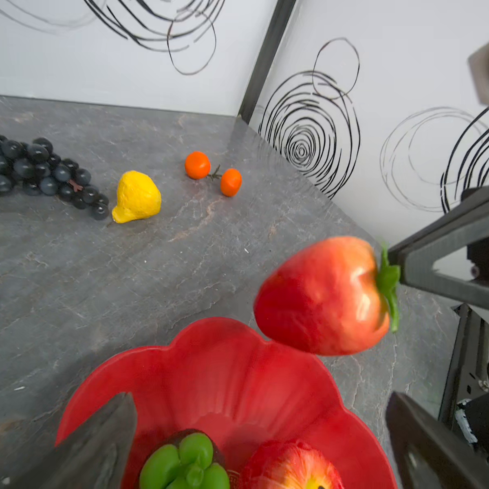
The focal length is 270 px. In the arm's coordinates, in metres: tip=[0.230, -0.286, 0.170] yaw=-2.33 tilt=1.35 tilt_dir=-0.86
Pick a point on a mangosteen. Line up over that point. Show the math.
Mangosteen: pixel (184, 461)
Where the gripper would land: (191, 474)
Offset right in the image: about -0.003 m
Offset up in the image: about 0.009 m
Image right, in the arm's axes = (cos(yaw), sin(yaw)) = (cos(-2.33), sin(-2.33)) = (-0.688, -0.725)
Image up, in the arm's axes = (-sin(yaw), cos(yaw)) = (0.725, -0.688)
Move = offset right * image right + offset up * image up = -0.003 * (-0.688, -0.725) + 0.009 * (0.725, -0.688) = (0.009, -0.004) m
Target = tip + move = (0.230, -0.286) + (0.009, -0.004) = (0.239, -0.290) m
Length of the move = sqrt(0.009^2 + (-0.004)^2) = 0.010 m
Lined up to begin with (within 0.02 m)? 0.010 < 0.02, so yes
